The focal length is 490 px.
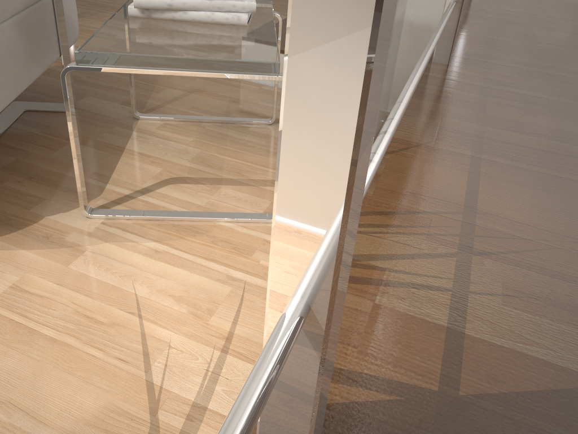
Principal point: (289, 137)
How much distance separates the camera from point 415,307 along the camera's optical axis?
367mm

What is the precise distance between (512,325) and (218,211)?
2.97 ft

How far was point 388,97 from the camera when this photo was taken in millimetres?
1536

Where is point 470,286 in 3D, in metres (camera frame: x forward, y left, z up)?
(0.39, -0.14, -0.12)

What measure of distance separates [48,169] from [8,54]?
31 centimetres

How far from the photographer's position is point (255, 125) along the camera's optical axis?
1.62 m

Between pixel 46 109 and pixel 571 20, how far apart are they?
1573mm

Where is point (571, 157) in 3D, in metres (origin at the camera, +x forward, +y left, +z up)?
(0.60, -0.34, -0.02)

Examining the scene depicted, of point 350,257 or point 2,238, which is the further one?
point 2,238

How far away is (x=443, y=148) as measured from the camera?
596mm

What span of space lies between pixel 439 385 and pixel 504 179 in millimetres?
293

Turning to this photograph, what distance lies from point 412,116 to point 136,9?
0.79 metres

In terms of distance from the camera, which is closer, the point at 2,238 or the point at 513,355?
the point at 513,355

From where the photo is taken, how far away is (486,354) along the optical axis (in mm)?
335

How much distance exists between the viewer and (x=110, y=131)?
1.51 metres

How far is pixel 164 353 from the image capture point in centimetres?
84

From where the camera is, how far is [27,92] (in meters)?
1.71

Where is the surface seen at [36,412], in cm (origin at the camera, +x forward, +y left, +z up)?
(73, 37, -41)

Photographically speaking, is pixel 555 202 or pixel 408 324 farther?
pixel 555 202

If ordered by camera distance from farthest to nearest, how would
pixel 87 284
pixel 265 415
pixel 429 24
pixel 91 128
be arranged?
pixel 429 24, pixel 91 128, pixel 87 284, pixel 265 415

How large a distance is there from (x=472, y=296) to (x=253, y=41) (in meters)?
0.82

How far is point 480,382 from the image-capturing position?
1.03 feet

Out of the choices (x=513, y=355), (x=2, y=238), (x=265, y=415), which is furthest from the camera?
(x=2, y=238)
